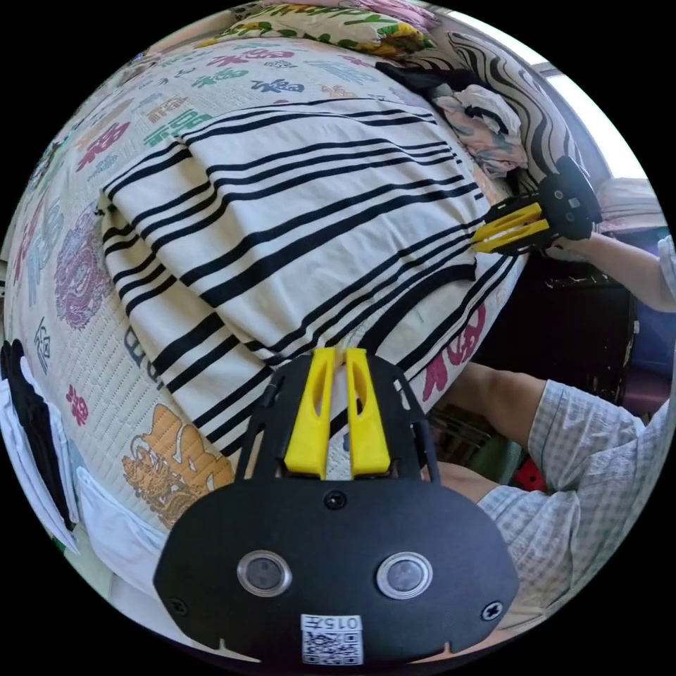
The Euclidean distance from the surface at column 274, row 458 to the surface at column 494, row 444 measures 48.5 centimetres.
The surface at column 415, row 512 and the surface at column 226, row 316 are 15.4 centimetres apart.
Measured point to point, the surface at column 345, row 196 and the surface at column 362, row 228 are 3.8 centimetres apart.
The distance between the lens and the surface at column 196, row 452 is 14.3 centimetres.
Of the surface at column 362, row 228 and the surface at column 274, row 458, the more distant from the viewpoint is the surface at column 362, row 228.
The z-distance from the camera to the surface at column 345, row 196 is 15.7 centimetres.
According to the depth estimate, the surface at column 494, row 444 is 32.8 centimetres from the camera.
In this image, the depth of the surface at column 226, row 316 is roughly 13.1 centimetres.
